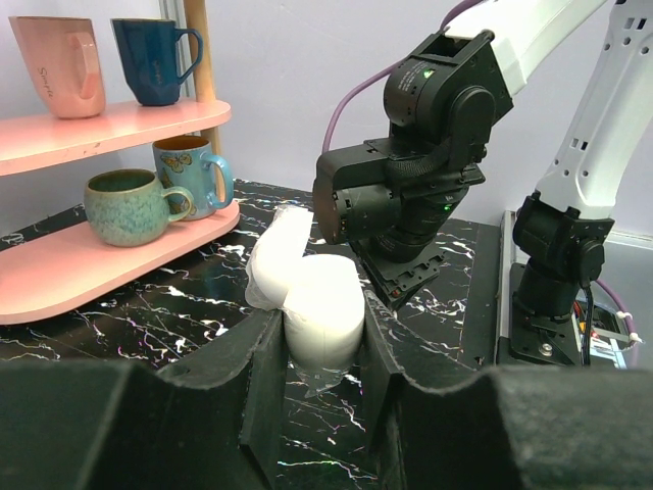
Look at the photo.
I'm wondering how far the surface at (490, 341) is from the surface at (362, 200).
They're about 27.7 centimeters apart.
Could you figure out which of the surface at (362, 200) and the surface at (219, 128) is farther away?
It would be the surface at (219, 128).
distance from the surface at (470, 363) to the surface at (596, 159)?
Best guess: 23.8 centimeters.
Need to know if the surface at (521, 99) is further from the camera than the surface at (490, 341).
Yes.
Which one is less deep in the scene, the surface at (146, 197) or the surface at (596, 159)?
The nearer one is the surface at (596, 159).
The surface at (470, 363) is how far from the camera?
43.0 centimeters or so.
